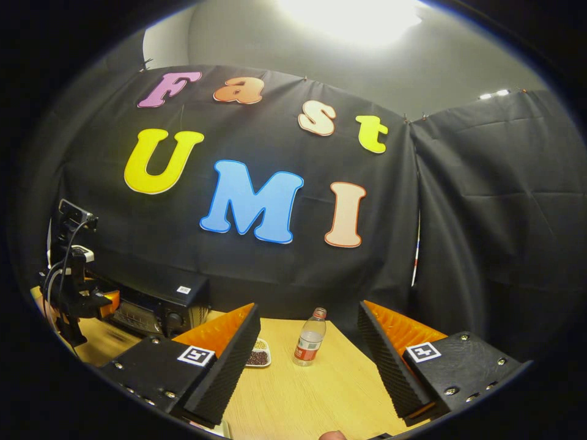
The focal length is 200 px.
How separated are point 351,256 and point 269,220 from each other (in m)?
0.375

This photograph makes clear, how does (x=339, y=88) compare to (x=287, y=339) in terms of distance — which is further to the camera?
(x=339, y=88)

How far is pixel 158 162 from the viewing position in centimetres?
58.4

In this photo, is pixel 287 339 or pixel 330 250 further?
pixel 330 250

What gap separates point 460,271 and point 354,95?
48.42 inches

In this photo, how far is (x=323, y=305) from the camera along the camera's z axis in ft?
2.364

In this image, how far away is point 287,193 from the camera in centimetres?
70.9

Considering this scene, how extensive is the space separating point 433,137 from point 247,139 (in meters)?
1.044

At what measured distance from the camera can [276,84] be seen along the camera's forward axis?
0.769 meters

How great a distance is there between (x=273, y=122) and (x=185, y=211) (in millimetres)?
533

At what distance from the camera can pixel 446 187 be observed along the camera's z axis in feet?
2.521

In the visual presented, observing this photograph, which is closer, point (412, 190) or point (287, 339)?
point (287, 339)

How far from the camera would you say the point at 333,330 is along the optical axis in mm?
622

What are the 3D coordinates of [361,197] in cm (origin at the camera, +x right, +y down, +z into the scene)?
(29.5, -11.1, 80.7)

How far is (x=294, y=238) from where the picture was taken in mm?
710

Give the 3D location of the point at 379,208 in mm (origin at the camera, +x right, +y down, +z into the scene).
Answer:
(389, -63, 826)

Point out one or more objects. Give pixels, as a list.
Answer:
- water bottle [310, 338]
- wooden table [304, 397]

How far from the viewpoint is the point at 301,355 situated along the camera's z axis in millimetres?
387
